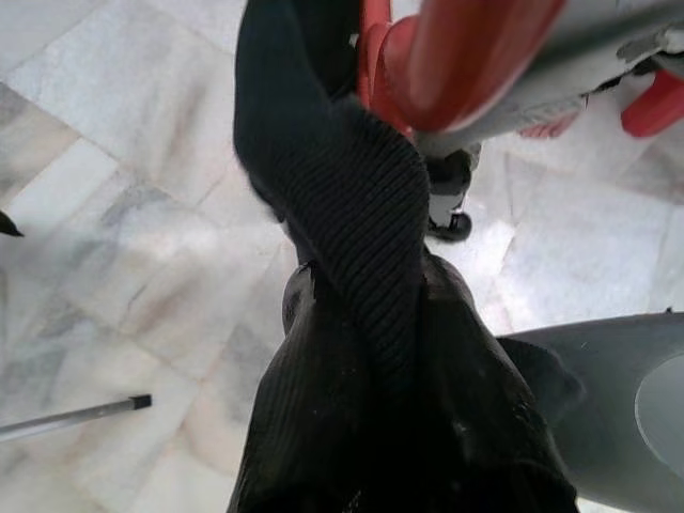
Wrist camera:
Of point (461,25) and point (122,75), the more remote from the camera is point (122,75).
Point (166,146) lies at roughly 882 mm from the camera.
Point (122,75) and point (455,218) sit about 758 mm from each other.
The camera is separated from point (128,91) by 901 mm.
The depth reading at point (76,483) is 815 mm.
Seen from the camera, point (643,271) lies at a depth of 790 mm.
